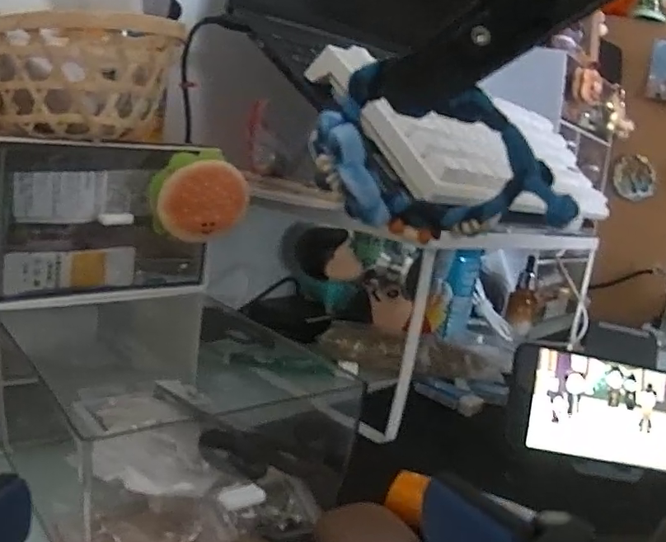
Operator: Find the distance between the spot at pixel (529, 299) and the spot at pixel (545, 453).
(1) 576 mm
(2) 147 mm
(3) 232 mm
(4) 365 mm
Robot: 4
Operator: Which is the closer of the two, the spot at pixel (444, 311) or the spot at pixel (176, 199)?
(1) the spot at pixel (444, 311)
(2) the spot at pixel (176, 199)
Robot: 2
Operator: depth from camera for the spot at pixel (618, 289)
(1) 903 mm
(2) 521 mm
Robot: 1
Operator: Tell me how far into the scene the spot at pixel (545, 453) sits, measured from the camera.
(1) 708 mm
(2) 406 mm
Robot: 2
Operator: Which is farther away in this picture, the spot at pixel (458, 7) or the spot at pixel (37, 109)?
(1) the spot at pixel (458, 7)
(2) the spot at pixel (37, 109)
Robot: 1
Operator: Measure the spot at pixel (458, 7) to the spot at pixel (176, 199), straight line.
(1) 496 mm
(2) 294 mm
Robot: 1
